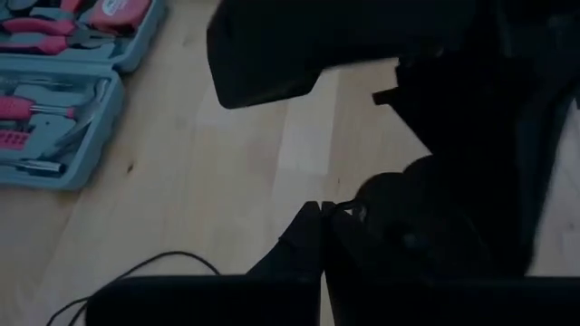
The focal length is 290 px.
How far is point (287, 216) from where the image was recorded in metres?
0.235

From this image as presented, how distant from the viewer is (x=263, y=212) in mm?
238

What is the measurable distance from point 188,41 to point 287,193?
0.685 ft

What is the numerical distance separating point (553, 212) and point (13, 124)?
1.546 ft

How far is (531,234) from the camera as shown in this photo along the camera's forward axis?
112 millimetres

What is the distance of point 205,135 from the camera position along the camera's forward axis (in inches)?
10.71

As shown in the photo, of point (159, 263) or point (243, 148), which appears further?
point (243, 148)

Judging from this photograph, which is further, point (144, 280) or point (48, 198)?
point (48, 198)

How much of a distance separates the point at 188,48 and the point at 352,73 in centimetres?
17.8

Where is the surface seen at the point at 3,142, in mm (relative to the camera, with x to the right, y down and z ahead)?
(-263, -20, 266)

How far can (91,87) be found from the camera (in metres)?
0.283

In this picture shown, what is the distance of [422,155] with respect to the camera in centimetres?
24.5

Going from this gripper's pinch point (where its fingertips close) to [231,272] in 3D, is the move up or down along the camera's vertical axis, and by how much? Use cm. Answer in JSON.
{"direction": "down", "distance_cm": 6.3}

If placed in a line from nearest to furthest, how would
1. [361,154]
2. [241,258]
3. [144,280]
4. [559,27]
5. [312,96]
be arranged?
[144,280], [559,27], [241,258], [361,154], [312,96]

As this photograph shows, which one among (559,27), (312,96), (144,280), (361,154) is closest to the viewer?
(144,280)

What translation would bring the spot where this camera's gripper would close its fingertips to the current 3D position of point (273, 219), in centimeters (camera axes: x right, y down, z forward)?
(-2.5, 2.5, 12.6)

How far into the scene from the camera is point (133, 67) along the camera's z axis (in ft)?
0.990

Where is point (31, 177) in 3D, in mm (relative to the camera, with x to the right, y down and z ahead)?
(-219, 11, 245)

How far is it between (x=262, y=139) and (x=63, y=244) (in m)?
0.189

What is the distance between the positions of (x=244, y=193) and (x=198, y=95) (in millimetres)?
115

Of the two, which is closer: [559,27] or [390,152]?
[559,27]

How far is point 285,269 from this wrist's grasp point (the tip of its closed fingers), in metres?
0.051

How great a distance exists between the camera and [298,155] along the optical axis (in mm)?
255

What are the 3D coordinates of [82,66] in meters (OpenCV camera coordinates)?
(-0.208, -0.097, 0.289)

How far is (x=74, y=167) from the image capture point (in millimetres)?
243

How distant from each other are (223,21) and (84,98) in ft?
0.894

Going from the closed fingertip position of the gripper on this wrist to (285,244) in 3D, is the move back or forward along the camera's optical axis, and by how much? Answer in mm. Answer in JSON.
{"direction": "back", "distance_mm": 38}
